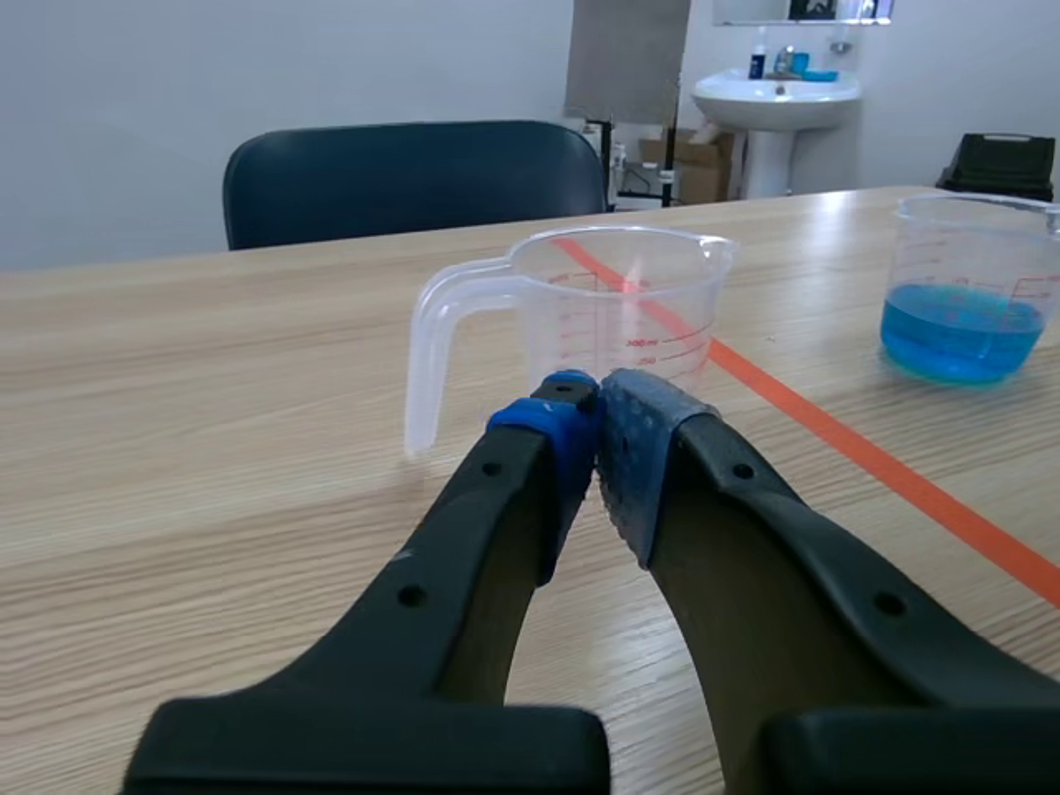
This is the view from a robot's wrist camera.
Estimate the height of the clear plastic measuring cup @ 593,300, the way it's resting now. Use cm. 8.7 centimetres.
